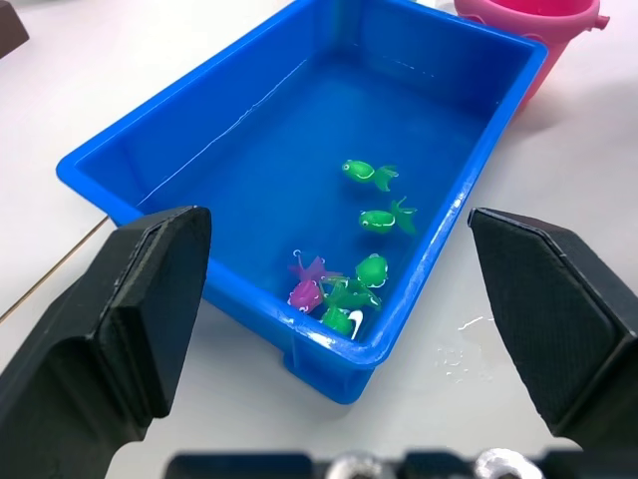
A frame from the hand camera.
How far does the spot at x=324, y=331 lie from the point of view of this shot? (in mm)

159 mm

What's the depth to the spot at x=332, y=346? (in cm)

15.6 cm

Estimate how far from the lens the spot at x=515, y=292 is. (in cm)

7.9 cm

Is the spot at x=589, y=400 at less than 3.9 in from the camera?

Yes

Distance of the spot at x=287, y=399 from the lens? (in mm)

219 mm

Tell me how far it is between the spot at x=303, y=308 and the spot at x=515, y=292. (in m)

0.158 m

